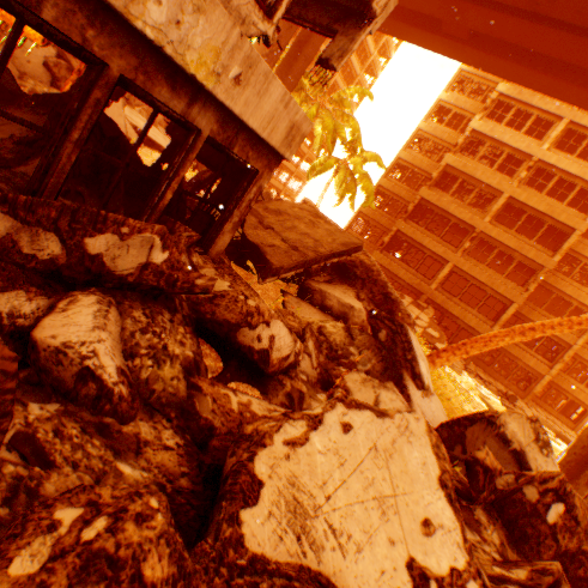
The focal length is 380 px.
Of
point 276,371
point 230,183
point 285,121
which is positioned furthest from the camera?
point 230,183

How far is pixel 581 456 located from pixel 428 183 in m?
19.9

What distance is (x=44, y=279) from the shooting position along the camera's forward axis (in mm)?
3123

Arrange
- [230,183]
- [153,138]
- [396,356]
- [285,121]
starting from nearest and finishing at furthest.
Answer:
[285,121] → [230,183] → [396,356] → [153,138]

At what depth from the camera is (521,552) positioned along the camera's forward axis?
149 inches

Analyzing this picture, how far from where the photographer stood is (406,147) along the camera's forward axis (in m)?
36.0

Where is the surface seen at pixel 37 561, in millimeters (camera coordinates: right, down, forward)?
(-1163, 1201, 1715)

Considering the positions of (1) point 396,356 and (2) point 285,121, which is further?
(1) point 396,356

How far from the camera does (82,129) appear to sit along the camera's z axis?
3248 millimetres

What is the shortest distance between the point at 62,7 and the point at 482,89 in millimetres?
42036

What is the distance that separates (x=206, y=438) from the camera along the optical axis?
3.27 m

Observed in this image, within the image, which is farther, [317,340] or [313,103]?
[313,103]

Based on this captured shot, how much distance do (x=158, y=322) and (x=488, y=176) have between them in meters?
30.8

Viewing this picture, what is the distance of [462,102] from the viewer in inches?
1347

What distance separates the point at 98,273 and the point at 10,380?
1561mm

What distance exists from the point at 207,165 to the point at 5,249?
4.19 metres

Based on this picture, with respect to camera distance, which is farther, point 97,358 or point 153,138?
point 153,138

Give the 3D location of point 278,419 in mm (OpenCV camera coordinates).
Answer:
(-130, 916, 2899)

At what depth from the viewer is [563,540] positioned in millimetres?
3766

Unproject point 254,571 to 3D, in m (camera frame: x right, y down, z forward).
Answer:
(-0.22, 1.45, 2.11)

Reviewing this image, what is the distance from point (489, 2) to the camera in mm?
18850

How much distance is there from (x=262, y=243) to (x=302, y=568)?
6454 millimetres

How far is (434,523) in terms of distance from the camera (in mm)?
2789
